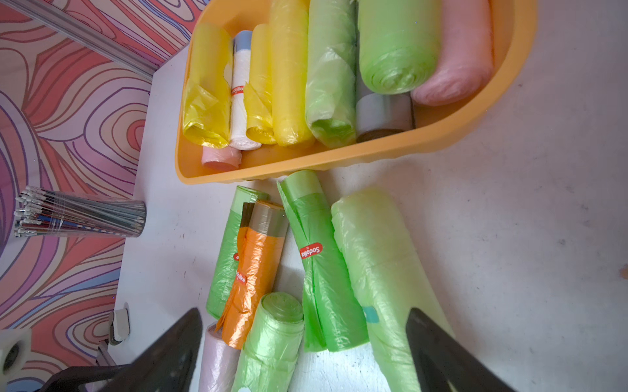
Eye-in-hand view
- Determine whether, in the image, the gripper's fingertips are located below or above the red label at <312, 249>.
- below
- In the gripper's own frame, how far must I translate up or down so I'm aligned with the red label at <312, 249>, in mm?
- down by 38 millimetres
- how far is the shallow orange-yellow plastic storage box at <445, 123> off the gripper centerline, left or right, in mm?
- right by 75 millimetres
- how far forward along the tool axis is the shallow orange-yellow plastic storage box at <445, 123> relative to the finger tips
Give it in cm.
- about 5.9 centimetres
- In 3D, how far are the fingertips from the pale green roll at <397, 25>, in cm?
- about 15.2 centimetres
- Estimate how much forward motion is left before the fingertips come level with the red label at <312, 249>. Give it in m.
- about 0.091 metres
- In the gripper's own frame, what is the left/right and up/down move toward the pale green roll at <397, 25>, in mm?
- right by 52 millimetres, up by 113 millimetres
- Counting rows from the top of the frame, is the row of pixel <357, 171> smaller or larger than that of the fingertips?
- smaller
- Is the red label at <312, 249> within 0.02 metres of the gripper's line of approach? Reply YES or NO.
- NO
